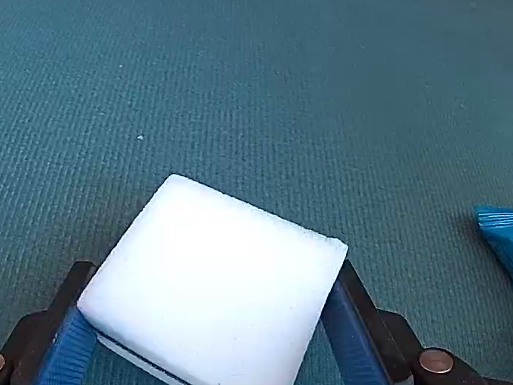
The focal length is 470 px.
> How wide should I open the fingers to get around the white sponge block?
5.0 centimeters.
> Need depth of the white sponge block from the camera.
10.0 centimeters.
